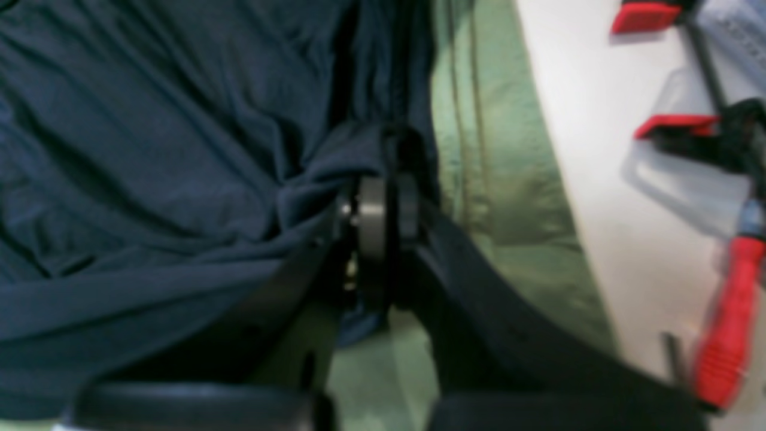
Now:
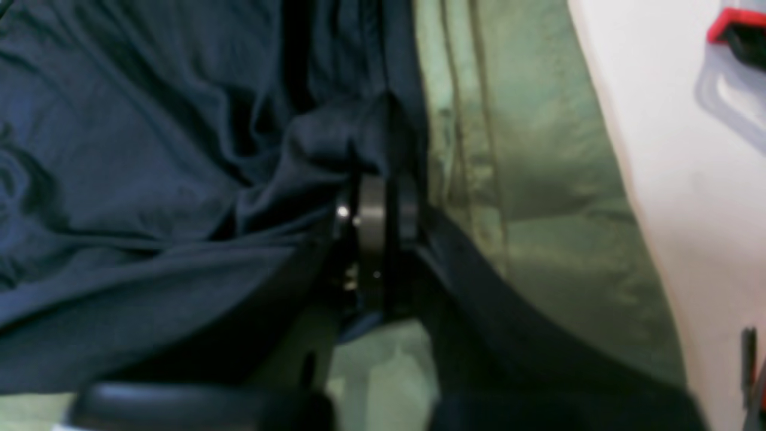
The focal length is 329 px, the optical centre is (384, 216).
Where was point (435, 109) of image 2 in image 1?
[446, 160]
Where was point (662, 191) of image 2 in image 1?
[600, 236]
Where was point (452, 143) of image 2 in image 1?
[460, 186]
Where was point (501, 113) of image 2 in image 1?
[494, 169]
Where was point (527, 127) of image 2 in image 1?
[512, 181]
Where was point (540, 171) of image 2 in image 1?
[520, 213]
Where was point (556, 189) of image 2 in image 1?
[531, 227]
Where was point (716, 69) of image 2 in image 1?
[638, 158]
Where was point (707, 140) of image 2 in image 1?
[629, 204]
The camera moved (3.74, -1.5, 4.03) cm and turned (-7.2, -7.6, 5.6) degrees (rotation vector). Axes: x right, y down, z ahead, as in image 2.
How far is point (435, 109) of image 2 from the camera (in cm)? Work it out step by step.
In image 1: (446, 160)
Lens distortion: small
With the camera's turn undone = (446, 160) rotated by (7.2, 7.6, -5.6) degrees = (487, 105)
Disparity in x = 487 − 435 = 52 px
Pixels from centre = 487 − 384 = 103 px
Depth = (focal length × move right − pixels from centre × move ahead) ÷ disparity = (329 × 3.74 − 103 × 4.03) ÷ 52 = (1230.46 − 415.09) ÷ 52 = 815.37 ÷ 52 = 15.7 cm
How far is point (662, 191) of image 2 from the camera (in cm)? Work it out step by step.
In image 1: (600, 236)
Lens distortion: small
With the camera's turn undone = (600, 236) rotated by (7.2, 7.6, -5.6) degrees = (669, 169)
Disparity in y = 169 − 191 = -22 px
Pixels from centre = 169 − 216 = -47 px
Depth = (focal length × move down − pixels from centre × move ahead) ÷ disparity = (329 × (-1.5) − (-47) × 4.03) ÷ (-22) = (-493.5 − (-189.41)) ÷ (-22) = -304.09 ÷ (-22) = 13.8 cm
